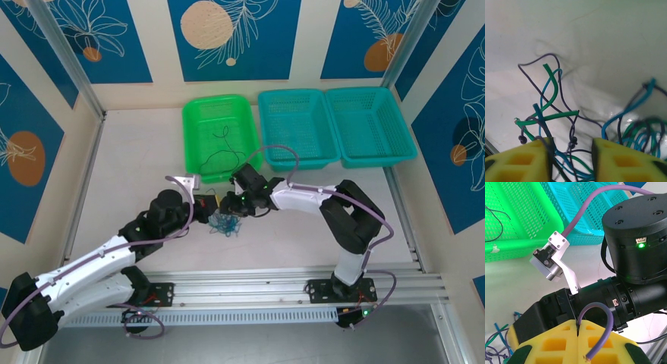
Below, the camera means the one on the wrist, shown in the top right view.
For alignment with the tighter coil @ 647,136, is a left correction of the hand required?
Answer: No
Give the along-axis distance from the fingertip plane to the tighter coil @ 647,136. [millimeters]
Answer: 12 millimeters
